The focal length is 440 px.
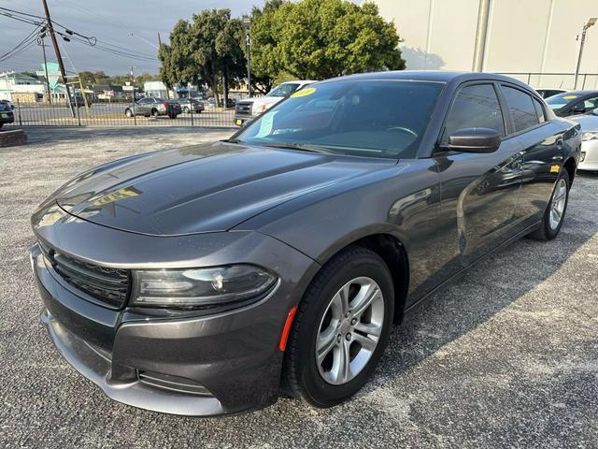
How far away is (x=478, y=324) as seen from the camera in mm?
2885

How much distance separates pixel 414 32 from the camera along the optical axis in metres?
42.8

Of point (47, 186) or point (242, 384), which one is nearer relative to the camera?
point (242, 384)

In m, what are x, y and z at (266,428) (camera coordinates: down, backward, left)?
(0.91, -1.97, 0.14)

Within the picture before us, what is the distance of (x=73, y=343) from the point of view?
2.01 m

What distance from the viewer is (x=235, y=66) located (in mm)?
48031

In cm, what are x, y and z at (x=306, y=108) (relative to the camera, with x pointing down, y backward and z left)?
(-86, -329, -6)

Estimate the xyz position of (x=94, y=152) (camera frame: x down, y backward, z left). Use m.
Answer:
(-1.81, -11.10, 5.12)

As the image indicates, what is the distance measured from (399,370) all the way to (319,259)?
1020 millimetres

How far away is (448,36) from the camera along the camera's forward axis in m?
41.9

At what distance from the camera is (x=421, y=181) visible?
2.34 meters

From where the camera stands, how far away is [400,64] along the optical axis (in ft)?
120

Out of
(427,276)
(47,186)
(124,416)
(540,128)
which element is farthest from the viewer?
(47,186)

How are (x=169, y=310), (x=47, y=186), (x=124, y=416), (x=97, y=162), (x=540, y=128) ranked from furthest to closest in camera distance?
(x=97, y=162) > (x=47, y=186) > (x=540, y=128) > (x=124, y=416) > (x=169, y=310)

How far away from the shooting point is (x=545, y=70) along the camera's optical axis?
41.3m

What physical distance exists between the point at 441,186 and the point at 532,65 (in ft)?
154

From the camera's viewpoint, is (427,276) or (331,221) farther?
(427,276)

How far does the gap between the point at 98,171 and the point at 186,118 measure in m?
28.8

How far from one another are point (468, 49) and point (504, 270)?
43.9 m

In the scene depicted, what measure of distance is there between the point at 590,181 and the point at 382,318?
23.7 feet

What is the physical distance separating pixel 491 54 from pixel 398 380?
46.0 m

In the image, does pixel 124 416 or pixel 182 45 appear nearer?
pixel 124 416

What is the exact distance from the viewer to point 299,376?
5.96 feet
